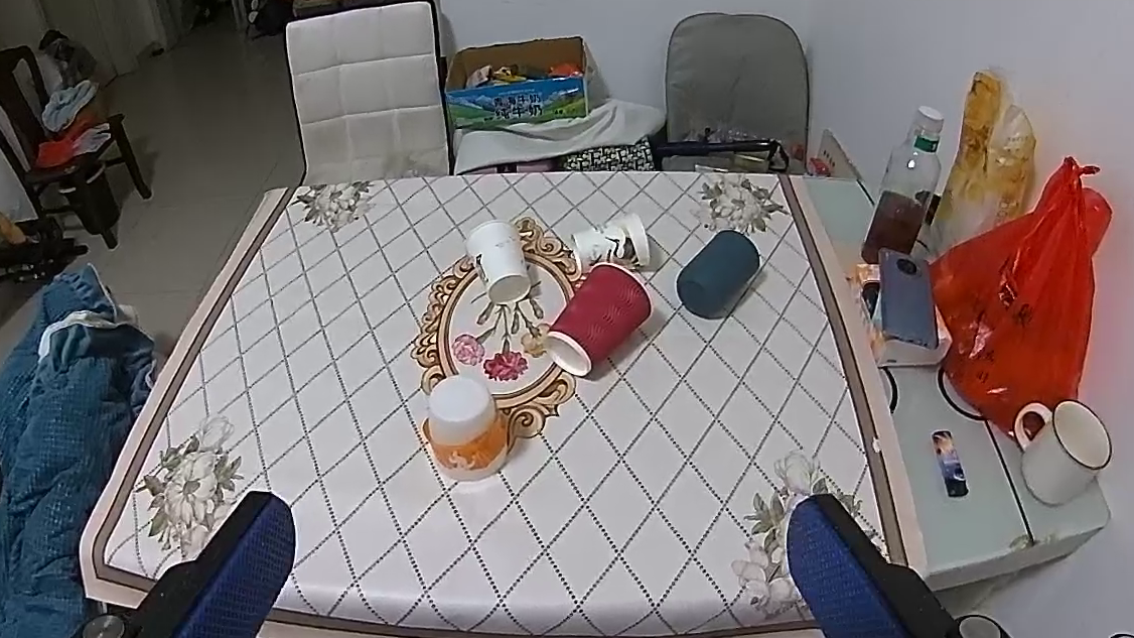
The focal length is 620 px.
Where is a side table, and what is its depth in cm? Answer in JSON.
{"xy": [987, 506], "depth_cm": 54.2}
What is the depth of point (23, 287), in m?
2.03
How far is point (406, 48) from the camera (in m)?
1.48
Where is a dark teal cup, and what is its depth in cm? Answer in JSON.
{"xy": [717, 271], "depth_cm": 73.7}
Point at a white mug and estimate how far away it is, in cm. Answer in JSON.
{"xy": [1062, 451], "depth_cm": 48.7}
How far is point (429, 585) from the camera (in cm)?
53.2
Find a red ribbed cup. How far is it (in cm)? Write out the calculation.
Position in the image: (601, 316)
Edges: (556, 366), (635, 276)
Span in the image = sqrt((635 - 556)^2 + (366 - 276)^2) = 120 px
Actual span: about 13.5 cm
Distance = focal length * actual span / span in the image = 620 * 13.5 / 120 = 69.8 cm
